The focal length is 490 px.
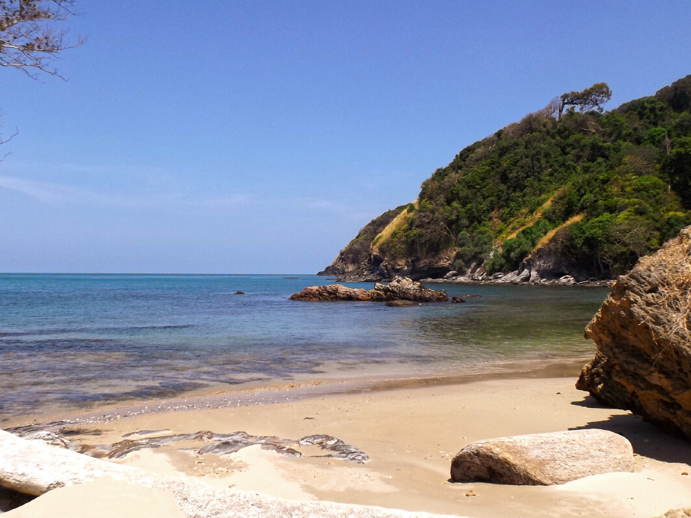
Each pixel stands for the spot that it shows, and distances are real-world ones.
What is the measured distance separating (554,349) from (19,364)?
15.0m

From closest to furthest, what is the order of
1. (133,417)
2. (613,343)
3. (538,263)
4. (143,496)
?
(143,496), (613,343), (133,417), (538,263)

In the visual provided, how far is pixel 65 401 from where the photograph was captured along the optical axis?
344 inches

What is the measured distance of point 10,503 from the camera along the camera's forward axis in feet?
8.93

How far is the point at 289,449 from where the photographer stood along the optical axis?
5.38 metres

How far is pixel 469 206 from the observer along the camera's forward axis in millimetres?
80472

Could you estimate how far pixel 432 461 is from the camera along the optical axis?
532cm

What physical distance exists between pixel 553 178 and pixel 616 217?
68.0 feet

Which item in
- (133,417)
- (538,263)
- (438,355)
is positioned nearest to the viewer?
(133,417)

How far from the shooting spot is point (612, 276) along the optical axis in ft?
189

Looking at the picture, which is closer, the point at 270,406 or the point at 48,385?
the point at 270,406

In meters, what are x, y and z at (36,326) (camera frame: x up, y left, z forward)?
(-3.12, 14.38, 22.19)

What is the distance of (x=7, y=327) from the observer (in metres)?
21.4

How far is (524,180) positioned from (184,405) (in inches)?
3052

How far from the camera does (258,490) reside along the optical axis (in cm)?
410

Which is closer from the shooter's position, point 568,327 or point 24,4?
point 24,4

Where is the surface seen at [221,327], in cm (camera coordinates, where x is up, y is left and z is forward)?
(-314, 573, 2218)

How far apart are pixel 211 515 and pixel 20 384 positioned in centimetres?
980

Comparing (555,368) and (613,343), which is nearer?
(613,343)

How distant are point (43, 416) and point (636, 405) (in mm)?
8670

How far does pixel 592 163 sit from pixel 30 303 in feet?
235

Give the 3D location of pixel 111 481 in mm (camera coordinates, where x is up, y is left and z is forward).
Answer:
(-1281, 1351, 2758)

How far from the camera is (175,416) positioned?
7.45m
